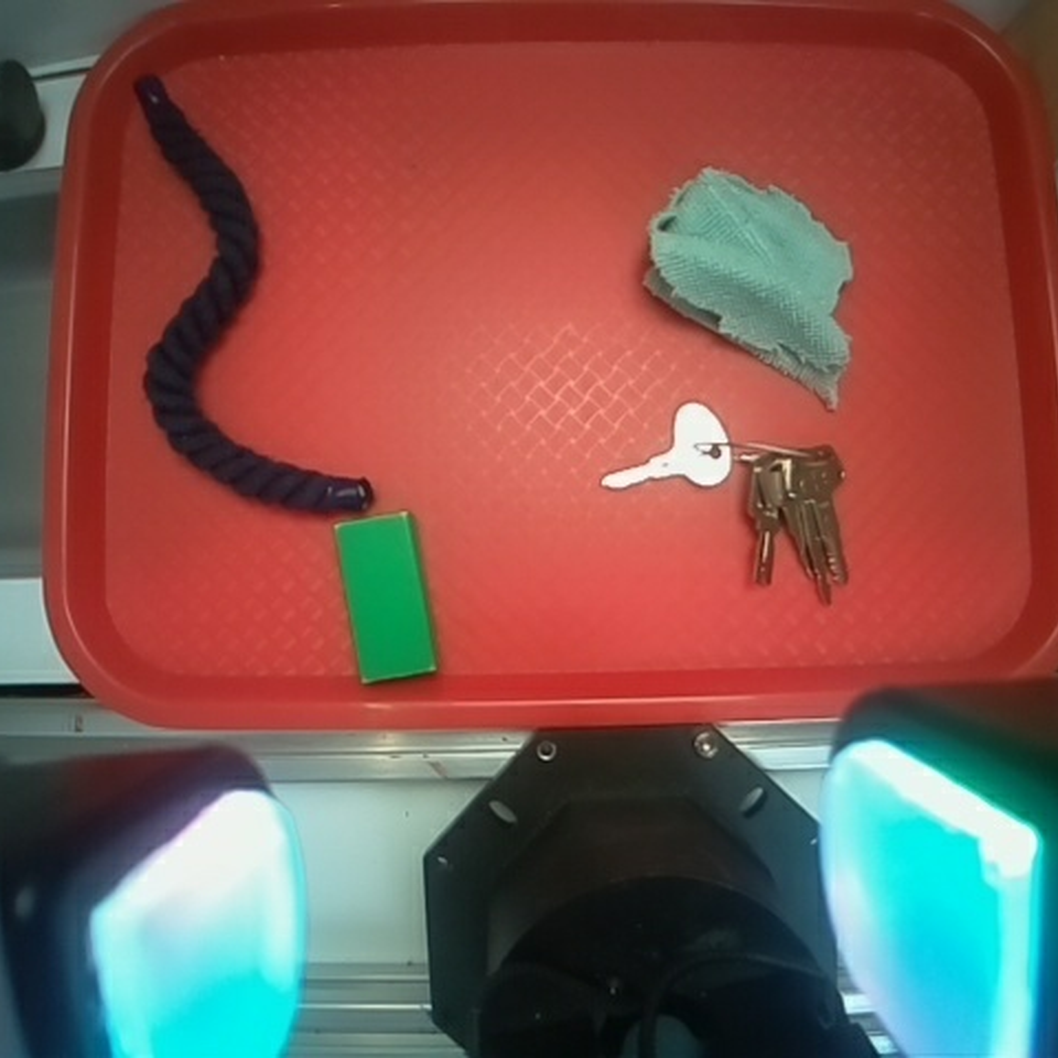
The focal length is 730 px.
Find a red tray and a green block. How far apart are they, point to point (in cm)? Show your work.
Red tray: at (452, 336), depth ≈ 29.6 cm
Green block: at (382, 574), depth ≈ 28.1 cm
Offset in the image plane ≈ 10.0 cm
Depth offset = 29.6 − 28.1 = 1.5 cm
Straight-line distance = √(offset in the image plane² + depth offset²) = √(10.0² + 1.5²) = 10.1 cm
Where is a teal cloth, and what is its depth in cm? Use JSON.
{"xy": [746, 263], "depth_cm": 28.5}
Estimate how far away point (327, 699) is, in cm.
27.7
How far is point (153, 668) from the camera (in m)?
0.285
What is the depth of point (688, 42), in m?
0.306
